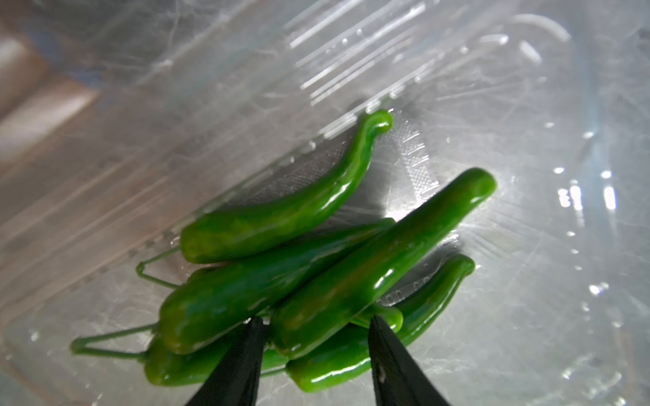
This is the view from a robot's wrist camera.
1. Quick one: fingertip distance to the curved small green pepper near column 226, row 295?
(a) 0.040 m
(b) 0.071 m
(a) 0.040 m
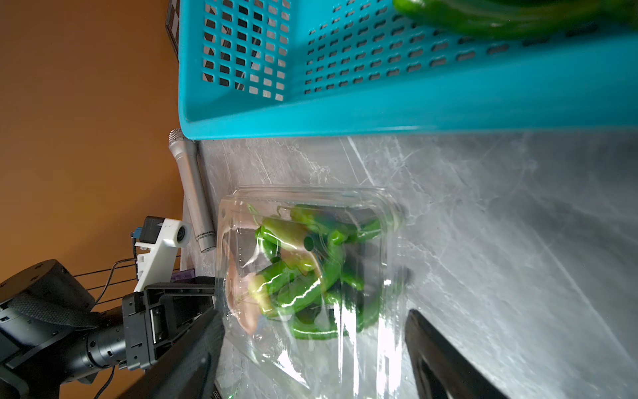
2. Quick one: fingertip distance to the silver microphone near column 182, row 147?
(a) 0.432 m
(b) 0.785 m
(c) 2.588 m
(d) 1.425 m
(a) 0.432 m
